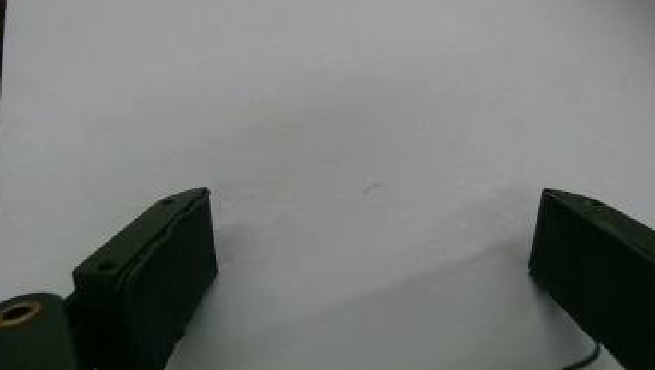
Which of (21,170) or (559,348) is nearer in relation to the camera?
(559,348)

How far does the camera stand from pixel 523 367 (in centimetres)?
8.7

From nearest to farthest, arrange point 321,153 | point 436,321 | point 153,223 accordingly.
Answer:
1. point 153,223
2. point 436,321
3. point 321,153

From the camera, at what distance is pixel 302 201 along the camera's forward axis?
109 millimetres

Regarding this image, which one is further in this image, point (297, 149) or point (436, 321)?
point (297, 149)

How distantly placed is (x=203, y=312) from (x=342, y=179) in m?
0.05

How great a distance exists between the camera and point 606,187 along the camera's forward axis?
0.11m

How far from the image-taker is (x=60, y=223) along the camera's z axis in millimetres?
110

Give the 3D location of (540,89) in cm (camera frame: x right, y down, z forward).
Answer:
(7.2, -3.2, 12.3)

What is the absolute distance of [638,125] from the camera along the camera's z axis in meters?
0.12

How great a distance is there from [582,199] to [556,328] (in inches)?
1.34

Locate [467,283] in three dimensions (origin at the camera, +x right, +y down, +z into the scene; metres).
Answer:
(0.037, 0.026, 0.097)

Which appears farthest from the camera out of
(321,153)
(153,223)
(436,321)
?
(321,153)

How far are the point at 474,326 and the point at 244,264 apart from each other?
0.06 meters

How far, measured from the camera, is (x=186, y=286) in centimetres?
7.7

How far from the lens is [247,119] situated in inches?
4.84

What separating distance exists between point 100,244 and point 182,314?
4.5 cm

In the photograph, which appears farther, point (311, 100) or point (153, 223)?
point (311, 100)

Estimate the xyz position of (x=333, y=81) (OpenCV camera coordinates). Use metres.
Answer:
(0.002, -0.036, 0.128)

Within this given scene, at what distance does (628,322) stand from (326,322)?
0.204 feet

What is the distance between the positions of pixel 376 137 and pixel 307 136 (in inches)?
0.86

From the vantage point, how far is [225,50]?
0.449 feet

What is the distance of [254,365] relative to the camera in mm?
91
